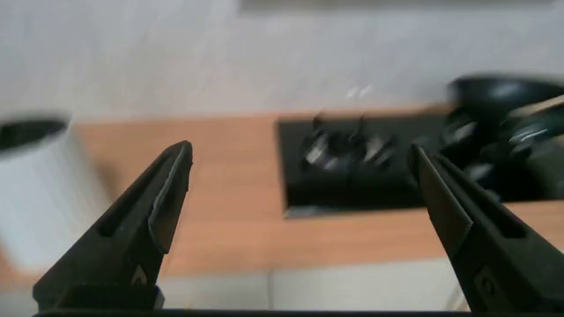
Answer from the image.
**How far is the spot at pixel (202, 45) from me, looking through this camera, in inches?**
34.4 in.

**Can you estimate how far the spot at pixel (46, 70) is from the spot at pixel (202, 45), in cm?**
48.7 cm.

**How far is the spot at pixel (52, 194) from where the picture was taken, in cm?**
41.3 cm.

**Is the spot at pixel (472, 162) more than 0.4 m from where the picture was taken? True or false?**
True.

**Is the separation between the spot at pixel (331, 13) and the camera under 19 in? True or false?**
False.

